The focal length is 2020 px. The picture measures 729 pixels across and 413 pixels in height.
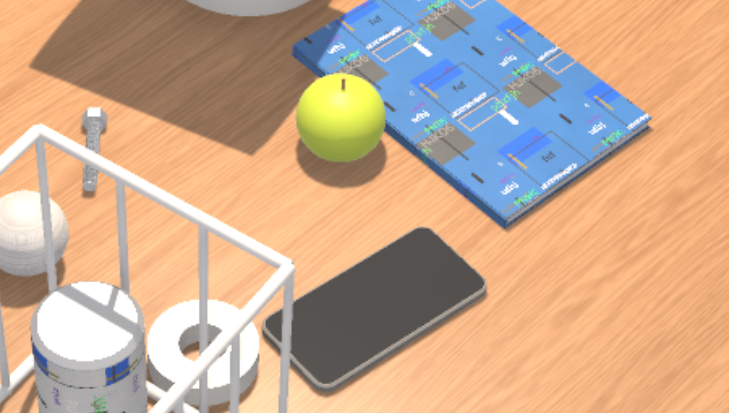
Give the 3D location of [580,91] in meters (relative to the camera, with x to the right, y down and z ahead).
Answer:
(0.158, -0.084, 1.477)

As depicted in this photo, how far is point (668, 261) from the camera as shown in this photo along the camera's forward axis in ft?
4.554

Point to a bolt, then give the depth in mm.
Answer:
(93, 141), 1413 mm

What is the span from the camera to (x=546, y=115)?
1459mm

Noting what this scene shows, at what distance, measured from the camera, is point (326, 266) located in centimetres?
136.7

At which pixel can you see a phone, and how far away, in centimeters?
[376,308], 133.5 centimeters

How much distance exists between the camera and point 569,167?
1426mm

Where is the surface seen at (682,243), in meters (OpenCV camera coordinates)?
(0.221, 0.026, 1.400)

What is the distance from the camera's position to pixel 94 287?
118.7 centimetres

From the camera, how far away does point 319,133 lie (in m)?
1.394

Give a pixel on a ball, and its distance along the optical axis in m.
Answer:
(25, 234), 1.305 m

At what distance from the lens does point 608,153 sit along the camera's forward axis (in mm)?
1451

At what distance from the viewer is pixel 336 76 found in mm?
1408
